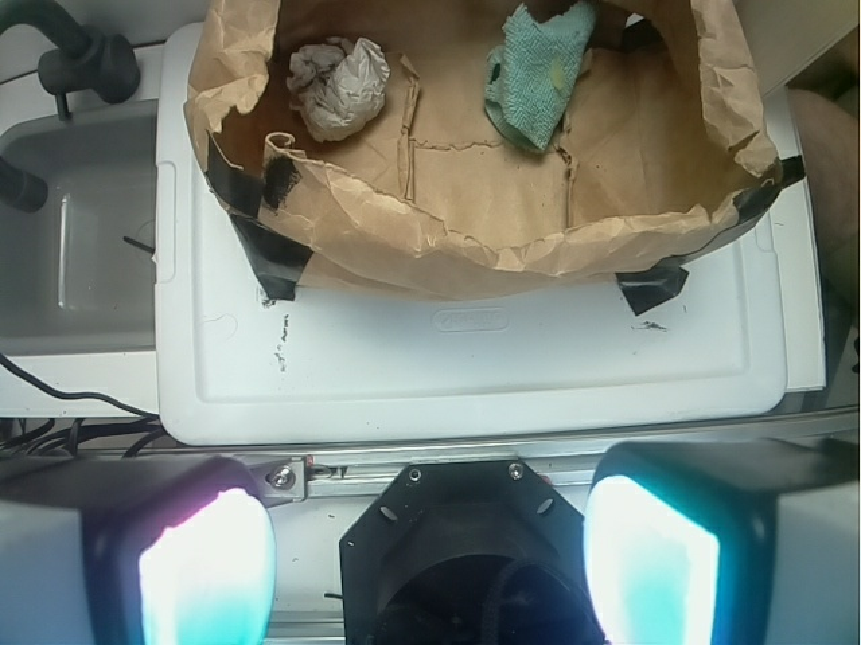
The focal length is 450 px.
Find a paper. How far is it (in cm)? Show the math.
Location: (339, 86)
Opposite edges: (326, 43), (354, 133)
Span in pixels = √((354 - 326)² + (133 - 43)²) = 94 px
Real span ≈ 5.2 cm
Distance = focal length · real span / span in pixels = 450 · 5.2 / 94 = 24.9 cm
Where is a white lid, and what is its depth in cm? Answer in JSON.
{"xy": [471, 363], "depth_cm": 27.5}
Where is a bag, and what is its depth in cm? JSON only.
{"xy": [537, 247], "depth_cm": 15.2}
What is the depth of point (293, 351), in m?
0.278
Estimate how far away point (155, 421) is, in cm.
28.8
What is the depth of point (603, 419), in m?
0.270
